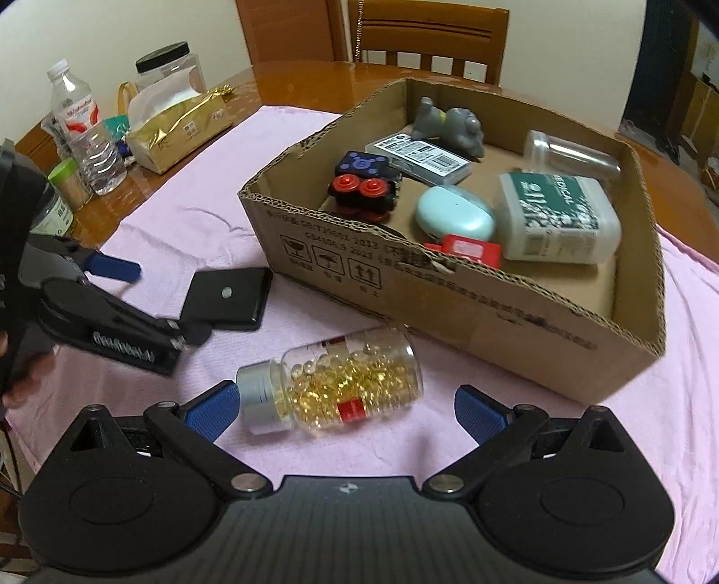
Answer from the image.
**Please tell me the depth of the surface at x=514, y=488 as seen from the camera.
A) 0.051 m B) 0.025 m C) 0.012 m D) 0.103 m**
A

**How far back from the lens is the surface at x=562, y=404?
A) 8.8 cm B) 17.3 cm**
B

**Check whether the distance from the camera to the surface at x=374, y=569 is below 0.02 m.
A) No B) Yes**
A

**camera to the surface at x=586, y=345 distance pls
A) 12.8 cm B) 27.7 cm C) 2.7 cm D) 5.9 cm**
A

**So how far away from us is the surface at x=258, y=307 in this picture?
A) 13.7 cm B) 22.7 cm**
B

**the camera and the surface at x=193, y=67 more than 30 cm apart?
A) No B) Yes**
B

